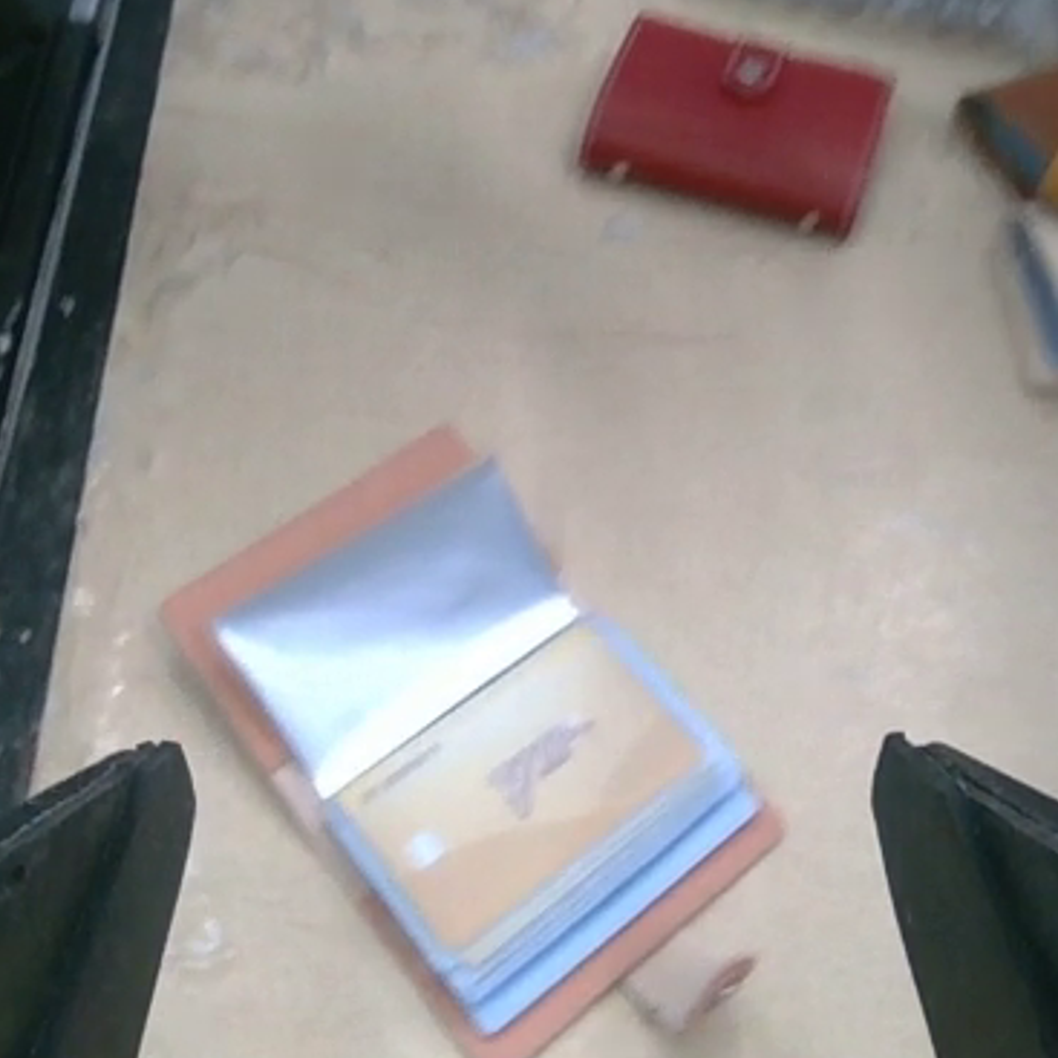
Moving the tan-gold credit card @ x=505, y=794 over to the red pouch @ x=736, y=119 requires a horizontal shift in the frame to the right.
In image terms, the vertical direction the red pouch @ x=736, y=119 must move to reach the tan-gold credit card @ x=505, y=794 is down.
